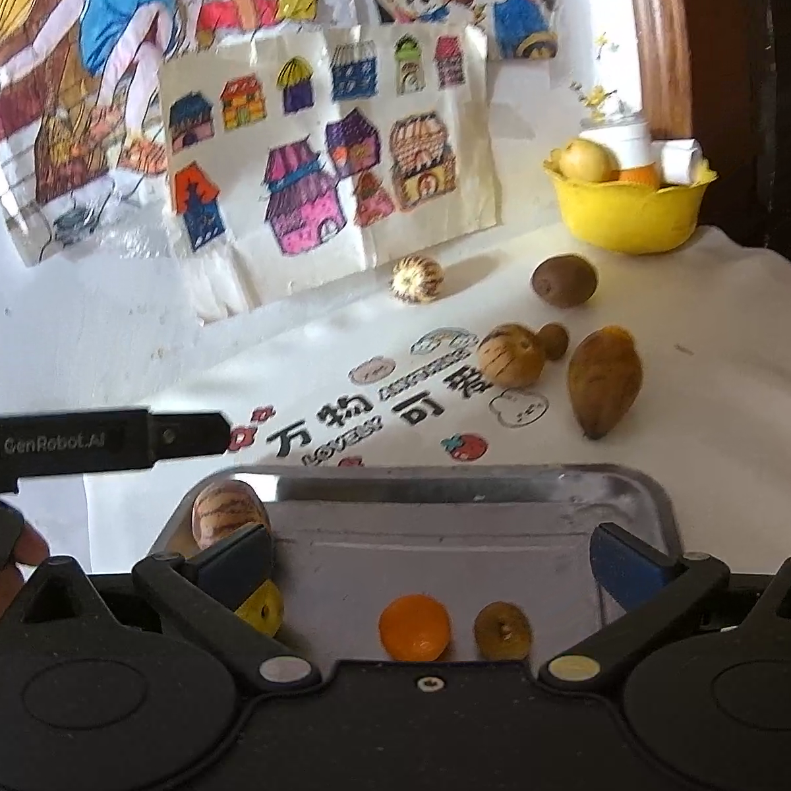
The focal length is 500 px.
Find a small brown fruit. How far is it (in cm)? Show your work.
Pixel: (565, 280)
Edges: (558, 256), (571, 307)
Span in the image = sqrt((571 - 558)^2 + (307 - 256)^2) = 53 px
True span: about 4.9 cm
Distance = focal length * true span / span in the image = 500 * 4.9 / 53 = 46.2 cm
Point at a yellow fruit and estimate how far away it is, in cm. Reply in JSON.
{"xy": [588, 161], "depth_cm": 44.1}
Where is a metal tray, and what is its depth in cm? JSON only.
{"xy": [470, 538], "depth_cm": 27.3}
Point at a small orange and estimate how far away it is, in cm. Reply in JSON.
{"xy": [412, 625], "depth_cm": 20.5}
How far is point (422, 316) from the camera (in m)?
0.482
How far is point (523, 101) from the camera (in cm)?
51.7
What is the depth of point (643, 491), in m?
0.262
